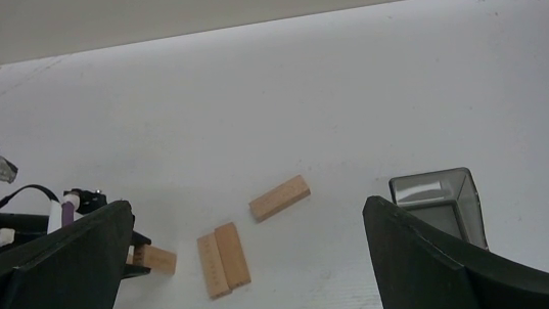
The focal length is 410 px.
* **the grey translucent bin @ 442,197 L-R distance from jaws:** 8.0 in to the right
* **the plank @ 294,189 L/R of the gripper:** right
